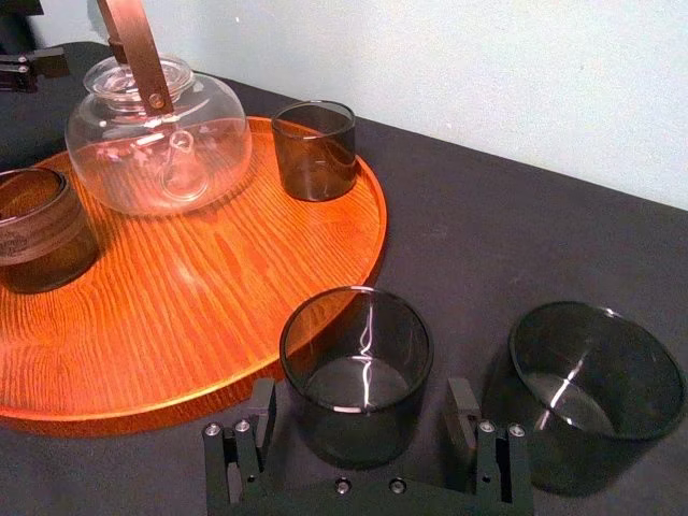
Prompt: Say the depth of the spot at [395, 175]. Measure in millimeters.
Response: 378 millimeters.

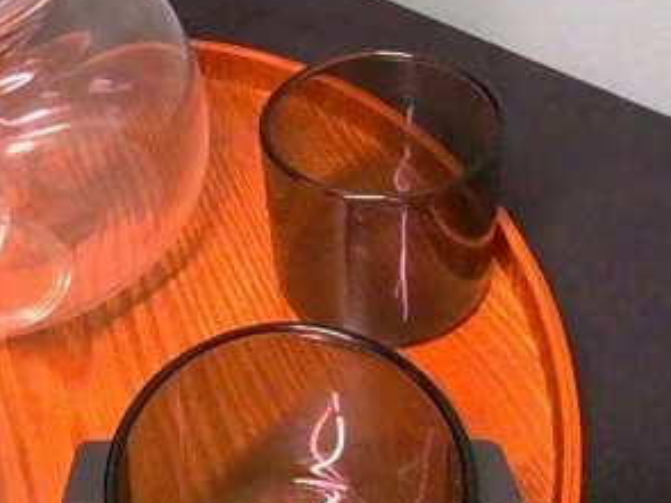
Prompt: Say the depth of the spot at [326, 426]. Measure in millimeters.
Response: 197 millimeters.

